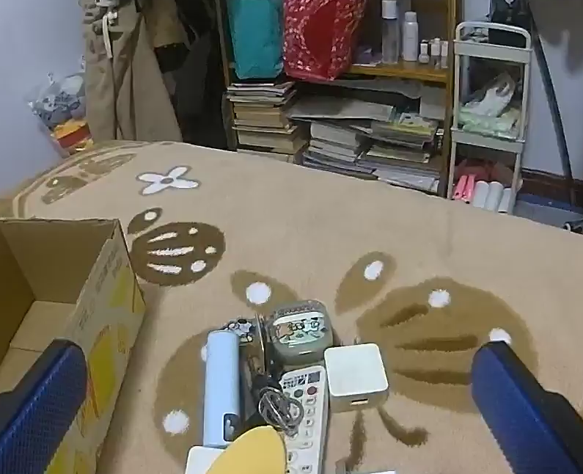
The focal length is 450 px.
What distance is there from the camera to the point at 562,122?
1198 millimetres

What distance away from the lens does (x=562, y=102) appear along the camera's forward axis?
3.836 ft

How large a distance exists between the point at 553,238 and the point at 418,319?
23.9cm

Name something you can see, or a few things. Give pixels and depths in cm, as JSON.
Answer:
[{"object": "white remote", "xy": [301, 453], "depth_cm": 29.3}]

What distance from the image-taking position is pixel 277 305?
439 mm

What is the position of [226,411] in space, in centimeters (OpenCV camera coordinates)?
(-4.8, 13.3, 32.4)

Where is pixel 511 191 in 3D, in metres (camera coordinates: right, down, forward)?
(0.615, -0.122, 1.156)

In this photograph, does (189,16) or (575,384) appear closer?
(575,384)

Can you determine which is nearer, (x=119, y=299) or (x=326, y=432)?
(x=326, y=432)

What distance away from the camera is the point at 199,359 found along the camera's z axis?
38.9cm

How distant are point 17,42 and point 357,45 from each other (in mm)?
1110

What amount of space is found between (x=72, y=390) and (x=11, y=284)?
0.391 metres

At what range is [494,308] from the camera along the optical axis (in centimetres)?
40.4

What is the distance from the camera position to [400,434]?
31.6 centimetres

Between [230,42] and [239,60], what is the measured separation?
87 mm

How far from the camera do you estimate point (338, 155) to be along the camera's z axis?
1347 millimetres

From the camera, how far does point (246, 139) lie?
4.650 ft

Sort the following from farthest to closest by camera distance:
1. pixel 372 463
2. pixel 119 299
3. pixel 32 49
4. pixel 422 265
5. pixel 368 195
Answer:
pixel 32 49 > pixel 368 195 > pixel 422 265 > pixel 119 299 > pixel 372 463
